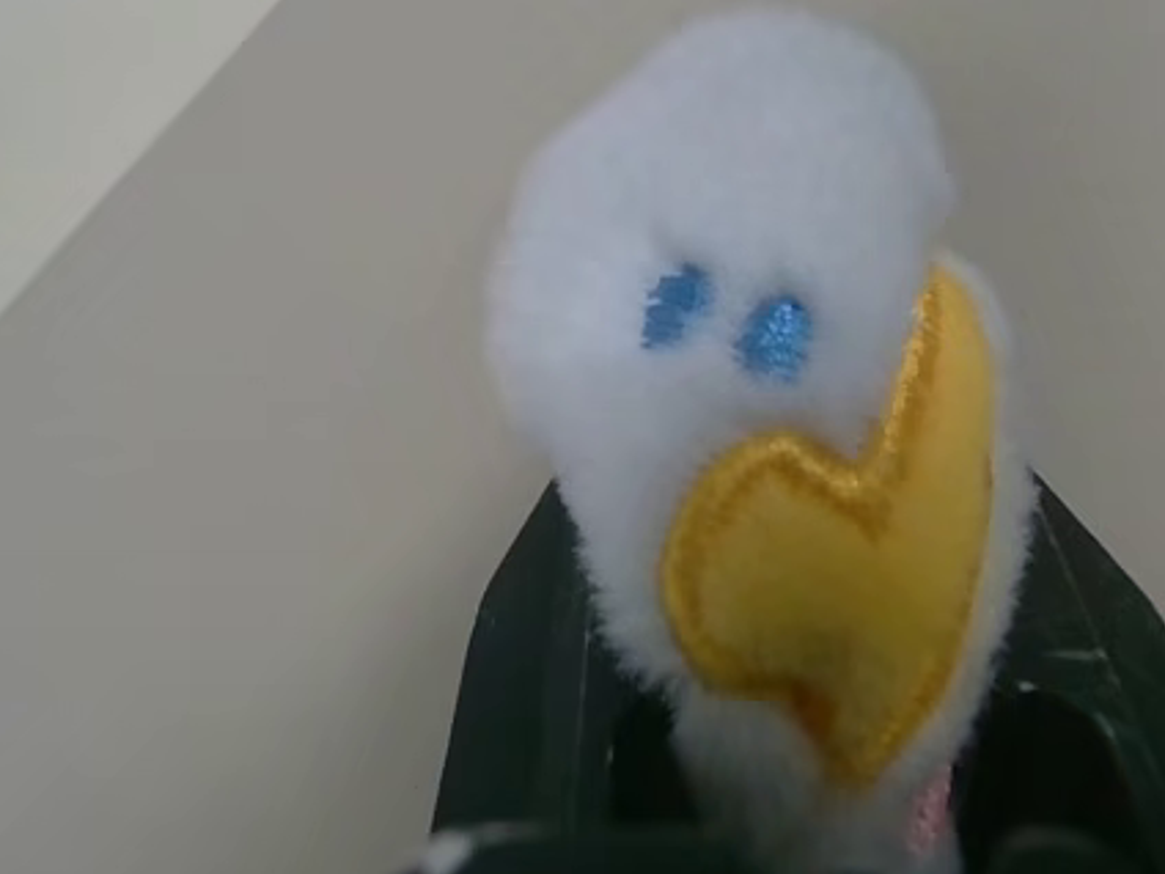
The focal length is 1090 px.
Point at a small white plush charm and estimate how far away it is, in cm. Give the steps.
Location: (740, 344)
Edge pixels: (584, 554), (1004, 408)
Size in pixels = sqrt((1004 - 584)^2 + (554 - 408)^2) = 445 px
Physical size: about 2.8 cm
Distance from the camera = focal length * physical size / size in pixels = 1090 * 2.8 / 445 = 6.9 cm
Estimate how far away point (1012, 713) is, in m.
0.062
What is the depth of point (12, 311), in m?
0.307
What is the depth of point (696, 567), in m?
0.062
